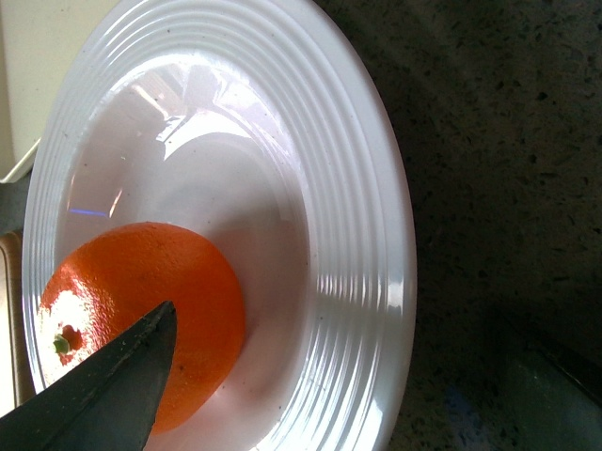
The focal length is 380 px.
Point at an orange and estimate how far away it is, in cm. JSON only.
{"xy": [141, 265], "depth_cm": 11.6}
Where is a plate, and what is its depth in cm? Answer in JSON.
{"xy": [227, 119], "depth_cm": 14.4}
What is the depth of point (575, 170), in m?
0.091
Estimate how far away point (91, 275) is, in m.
0.113
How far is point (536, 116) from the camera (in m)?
0.096
